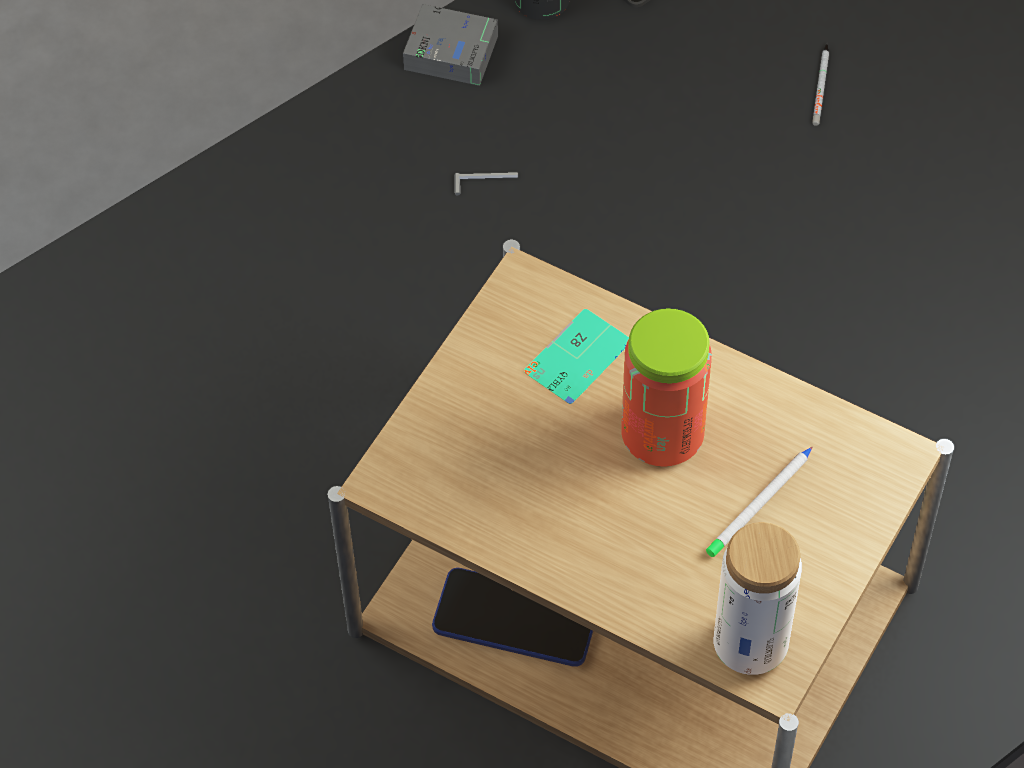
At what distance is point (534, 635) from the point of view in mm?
2325

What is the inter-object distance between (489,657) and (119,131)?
149.5 cm

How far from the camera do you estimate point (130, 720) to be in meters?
2.308

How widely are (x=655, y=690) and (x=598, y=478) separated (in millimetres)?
257

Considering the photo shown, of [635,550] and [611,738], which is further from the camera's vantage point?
[611,738]

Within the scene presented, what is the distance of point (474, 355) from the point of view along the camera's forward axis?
221.6cm

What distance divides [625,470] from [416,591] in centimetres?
30.2

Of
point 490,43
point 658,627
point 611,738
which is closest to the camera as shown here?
point 658,627

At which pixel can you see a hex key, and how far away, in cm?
(480, 176), 262.9 cm

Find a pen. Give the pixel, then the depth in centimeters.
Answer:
[758,502], 212.2 centimeters

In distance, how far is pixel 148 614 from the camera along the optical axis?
2.366 m

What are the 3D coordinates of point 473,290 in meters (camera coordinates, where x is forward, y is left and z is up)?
(2.558, 0.039, 0.094)

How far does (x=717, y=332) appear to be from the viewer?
8.289 ft

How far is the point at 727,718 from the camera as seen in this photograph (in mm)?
2286

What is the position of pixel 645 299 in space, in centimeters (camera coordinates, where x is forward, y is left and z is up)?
(254.9, -13.3, 8.4)

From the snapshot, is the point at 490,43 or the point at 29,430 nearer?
the point at 29,430

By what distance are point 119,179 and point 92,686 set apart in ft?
4.407

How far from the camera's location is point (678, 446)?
212.2cm

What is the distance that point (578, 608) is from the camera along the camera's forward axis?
2081 mm
